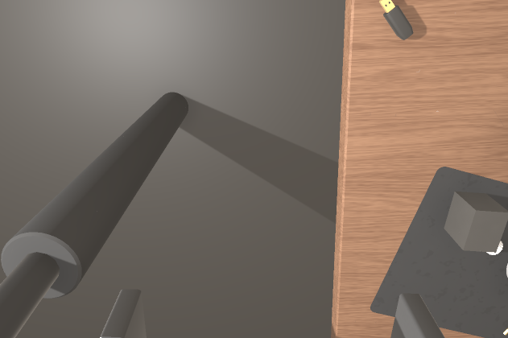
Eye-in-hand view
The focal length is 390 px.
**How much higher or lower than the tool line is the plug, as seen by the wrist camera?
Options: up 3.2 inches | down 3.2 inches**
up 3.2 inches

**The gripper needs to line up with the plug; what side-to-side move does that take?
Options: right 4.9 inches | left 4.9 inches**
right 4.9 inches

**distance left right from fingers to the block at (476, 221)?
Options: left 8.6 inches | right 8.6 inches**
right 8.6 inches

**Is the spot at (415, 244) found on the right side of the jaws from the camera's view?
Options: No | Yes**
Yes

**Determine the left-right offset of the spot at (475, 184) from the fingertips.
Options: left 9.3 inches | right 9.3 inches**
right 9.3 inches

